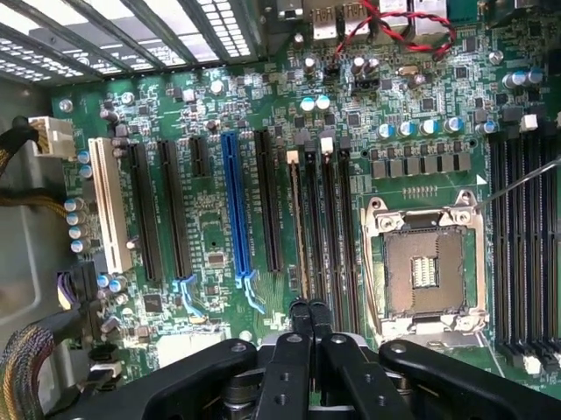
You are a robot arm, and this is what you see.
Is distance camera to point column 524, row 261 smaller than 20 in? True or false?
true
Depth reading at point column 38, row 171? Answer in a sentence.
Point column 38, row 171 is at a depth of 8.5 in.
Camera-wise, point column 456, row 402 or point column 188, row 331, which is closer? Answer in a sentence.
Depth-wise, of point column 456, row 402 and point column 188, row 331, the nearer is point column 456, row 402.
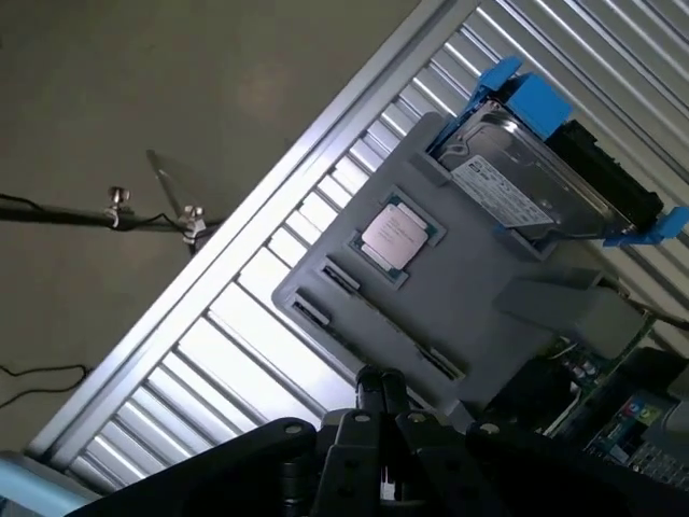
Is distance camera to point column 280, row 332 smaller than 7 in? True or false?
false
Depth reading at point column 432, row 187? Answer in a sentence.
Point column 432, row 187 is at a depth of 13.7 in.
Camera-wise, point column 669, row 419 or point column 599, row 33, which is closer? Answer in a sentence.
Depth-wise, of point column 669, row 419 and point column 599, row 33, the nearer is point column 669, row 419.
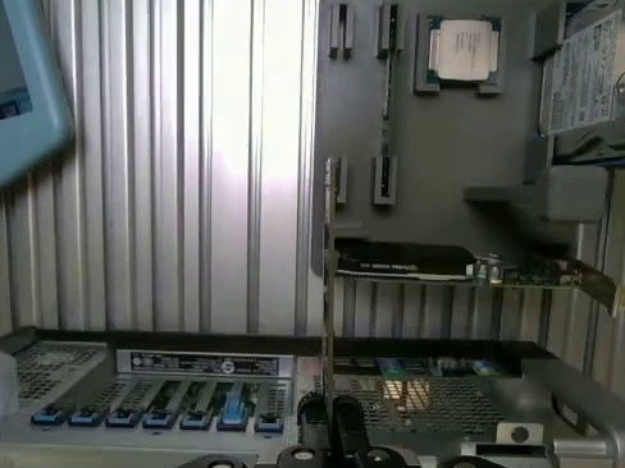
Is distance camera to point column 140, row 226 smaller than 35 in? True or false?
true
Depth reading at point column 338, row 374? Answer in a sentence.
Point column 338, row 374 is at a depth of 14.3 in.
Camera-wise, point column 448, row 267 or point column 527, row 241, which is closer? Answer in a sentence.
Depth-wise, of point column 448, row 267 and point column 527, row 241, the nearer is point column 448, row 267.
